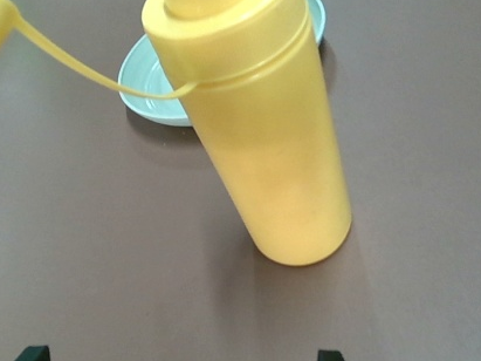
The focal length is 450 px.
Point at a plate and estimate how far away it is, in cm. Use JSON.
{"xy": [141, 73], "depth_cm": 45.1}
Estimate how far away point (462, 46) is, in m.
0.340
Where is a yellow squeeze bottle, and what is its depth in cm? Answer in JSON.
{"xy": [227, 20], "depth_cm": 14.4}
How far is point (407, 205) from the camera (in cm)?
27.2
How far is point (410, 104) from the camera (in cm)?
32.1
